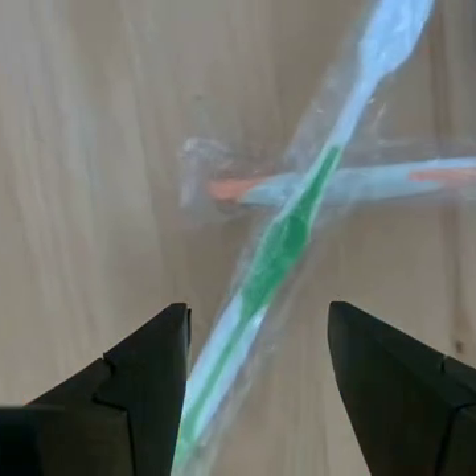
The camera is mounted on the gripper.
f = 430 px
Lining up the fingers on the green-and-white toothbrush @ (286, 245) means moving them 1.3 cm to the right and 0.6 cm up.
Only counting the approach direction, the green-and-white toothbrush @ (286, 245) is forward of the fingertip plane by 3.7 cm.
